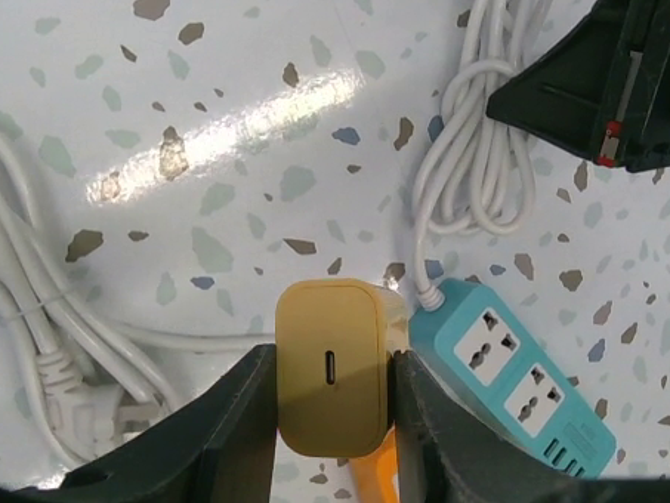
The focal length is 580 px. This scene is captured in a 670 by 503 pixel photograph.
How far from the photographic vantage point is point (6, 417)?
0.262 meters

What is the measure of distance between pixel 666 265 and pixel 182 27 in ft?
1.183

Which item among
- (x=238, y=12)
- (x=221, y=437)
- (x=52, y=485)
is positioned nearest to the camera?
(x=221, y=437)

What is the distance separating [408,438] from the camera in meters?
0.100

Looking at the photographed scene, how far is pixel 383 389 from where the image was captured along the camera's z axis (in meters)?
0.136

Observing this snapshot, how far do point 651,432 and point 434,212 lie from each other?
249 millimetres

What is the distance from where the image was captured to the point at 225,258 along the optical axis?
294mm

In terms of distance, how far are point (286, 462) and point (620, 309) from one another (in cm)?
25.3

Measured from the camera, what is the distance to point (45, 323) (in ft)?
0.799

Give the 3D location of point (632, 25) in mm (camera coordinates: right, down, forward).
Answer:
(120, -91, 226)

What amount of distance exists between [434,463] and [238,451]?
36 mm

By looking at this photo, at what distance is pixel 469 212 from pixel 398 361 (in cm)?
22.4

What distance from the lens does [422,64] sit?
1.081ft

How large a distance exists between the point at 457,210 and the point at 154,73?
7.11 inches

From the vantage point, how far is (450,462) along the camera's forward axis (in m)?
0.074

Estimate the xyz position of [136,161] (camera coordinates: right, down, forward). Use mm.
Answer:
(-93, -42, 278)

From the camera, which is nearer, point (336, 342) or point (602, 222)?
point (336, 342)

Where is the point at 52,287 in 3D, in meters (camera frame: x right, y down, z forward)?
(-0.116, 0.015, 0.242)

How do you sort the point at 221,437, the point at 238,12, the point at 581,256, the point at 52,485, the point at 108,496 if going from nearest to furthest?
the point at 108,496 < the point at 221,437 < the point at 52,485 < the point at 238,12 < the point at 581,256

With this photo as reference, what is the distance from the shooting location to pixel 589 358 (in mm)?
385

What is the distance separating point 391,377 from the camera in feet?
0.456

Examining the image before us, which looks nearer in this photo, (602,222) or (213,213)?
(213,213)

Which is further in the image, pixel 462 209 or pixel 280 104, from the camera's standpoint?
pixel 462 209
